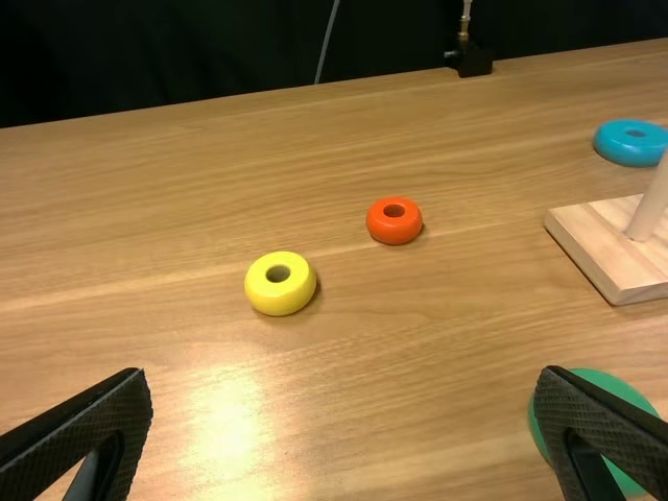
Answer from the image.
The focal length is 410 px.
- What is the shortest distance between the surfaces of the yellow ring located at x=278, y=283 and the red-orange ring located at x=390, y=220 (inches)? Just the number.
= 2.3
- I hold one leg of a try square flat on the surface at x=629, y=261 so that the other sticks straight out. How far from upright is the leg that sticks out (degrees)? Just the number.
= 4
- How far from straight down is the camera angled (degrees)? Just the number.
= 48
